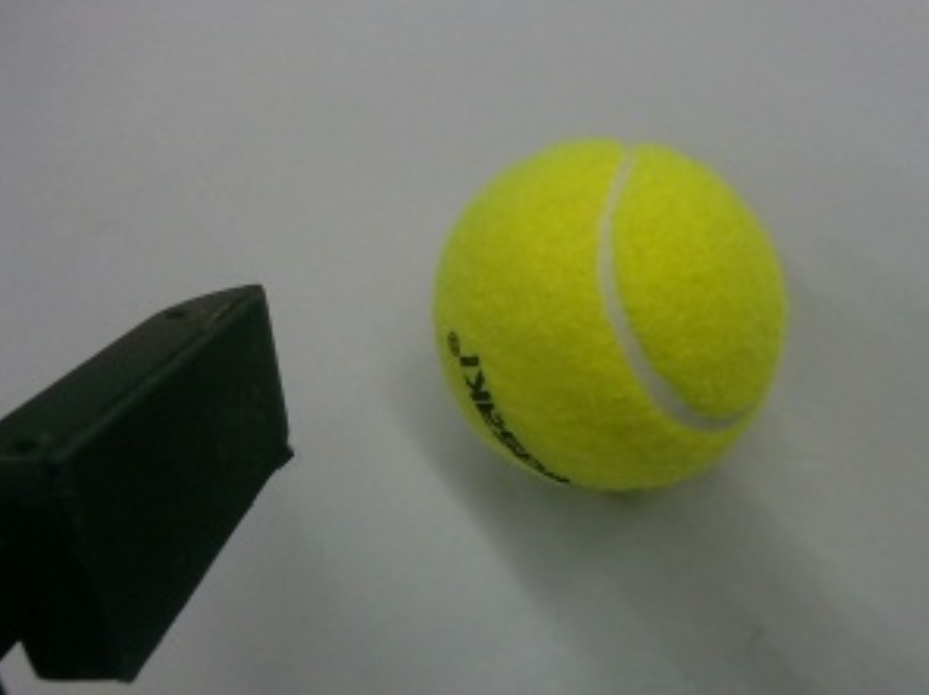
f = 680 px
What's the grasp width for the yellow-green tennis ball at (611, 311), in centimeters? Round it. ~6 centimeters
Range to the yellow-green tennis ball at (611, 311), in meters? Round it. ~0.10 meters
